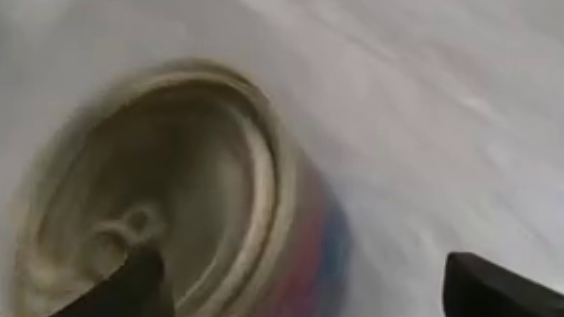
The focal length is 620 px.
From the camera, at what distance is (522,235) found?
149 millimetres

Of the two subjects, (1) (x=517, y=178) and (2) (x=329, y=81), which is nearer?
(1) (x=517, y=178)

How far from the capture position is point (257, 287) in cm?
12.6

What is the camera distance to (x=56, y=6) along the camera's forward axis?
0.982ft

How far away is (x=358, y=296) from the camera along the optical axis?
16.0 cm

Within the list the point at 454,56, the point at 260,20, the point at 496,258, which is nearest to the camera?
the point at 496,258

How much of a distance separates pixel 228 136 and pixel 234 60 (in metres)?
0.08

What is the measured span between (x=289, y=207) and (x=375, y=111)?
0.212 feet

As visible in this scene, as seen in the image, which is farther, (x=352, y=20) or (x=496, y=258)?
(x=352, y=20)

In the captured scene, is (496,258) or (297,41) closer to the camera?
(496,258)

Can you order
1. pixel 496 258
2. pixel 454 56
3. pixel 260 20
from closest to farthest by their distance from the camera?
pixel 496 258 → pixel 454 56 → pixel 260 20

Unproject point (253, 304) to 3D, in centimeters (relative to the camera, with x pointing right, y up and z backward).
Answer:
(-0.6, -3.0, -12.6)

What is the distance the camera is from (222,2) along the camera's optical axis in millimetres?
241

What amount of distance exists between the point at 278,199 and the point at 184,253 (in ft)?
0.09

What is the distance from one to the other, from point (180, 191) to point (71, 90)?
0.13m

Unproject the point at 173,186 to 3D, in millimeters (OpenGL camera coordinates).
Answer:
(-27, -7, -152)

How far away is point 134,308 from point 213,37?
0.17 metres

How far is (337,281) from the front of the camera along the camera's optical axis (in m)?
0.16

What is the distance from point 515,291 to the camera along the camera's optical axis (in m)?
0.09

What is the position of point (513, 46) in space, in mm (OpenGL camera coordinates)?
(64, 31, -173)

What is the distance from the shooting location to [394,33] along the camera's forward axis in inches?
7.68

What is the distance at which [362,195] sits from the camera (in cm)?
17.4

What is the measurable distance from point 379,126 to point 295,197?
0.06 meters
